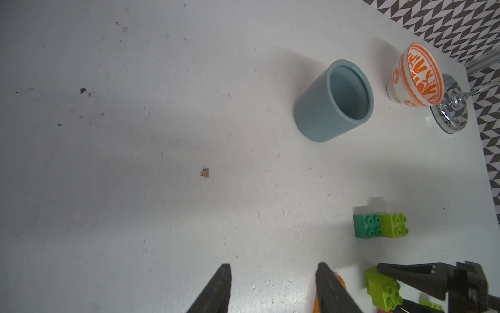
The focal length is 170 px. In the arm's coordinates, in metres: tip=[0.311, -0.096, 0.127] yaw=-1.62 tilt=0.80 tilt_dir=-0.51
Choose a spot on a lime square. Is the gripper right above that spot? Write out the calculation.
Lime square: pixel (384, 292)
Where the gripper would land: (224, 239)
Gap right in the picture ≈ 0.206 m
Gap up in the picture ≈ -0.069 m
Picture right, in the arm's axes = (cos(yaw), sin(yaw)) = (cos(-1.62), sin(-1.62)) = (-0.049, -0.999)
Picture up, in the arm's axes = (-sin(yaw), cos(yaw)) = (0.999, -0.049)
Move = gap right × picture right + gap up × picture up = 0.206 × (-0.049, -0.999) + (-0.069) × (0.999, -0.049) = (-0.079, -0.202) m
Target = tip + move = (0.311, -0.096) + (-0.079, -0.202) = (0.232, -0.298) m
Distance to move = √((-0.079)² + (-0.202)²) = 0.217 m
Lined up (within 0.02 m)? 0.217 ≥ 0.02, so no
